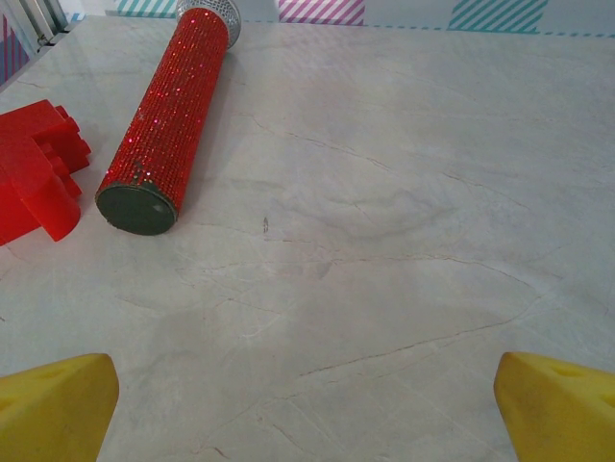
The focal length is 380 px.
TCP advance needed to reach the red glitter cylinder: 147mm
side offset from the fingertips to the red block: left 130mm
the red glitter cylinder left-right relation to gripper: left
